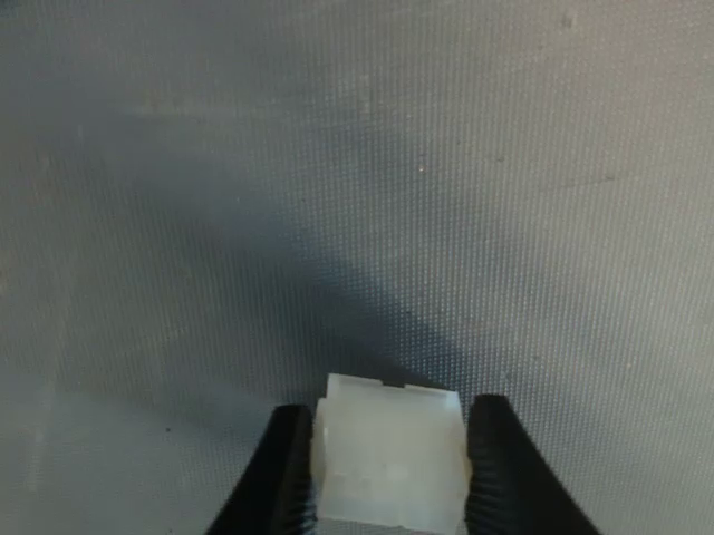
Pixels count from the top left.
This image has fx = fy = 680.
The white terminal located at (388, 475) is at a depth of 4.3 in.
The distance from the camera to the spot at (652, 232) is 4.4 in.
Comparing how far the spot at (183, 396) and the spot at (317, 87) are from the camera, the farther is the spot at (183, 396).
Looking through the camera, the spot at (505, 246) is about 4.5 in away.
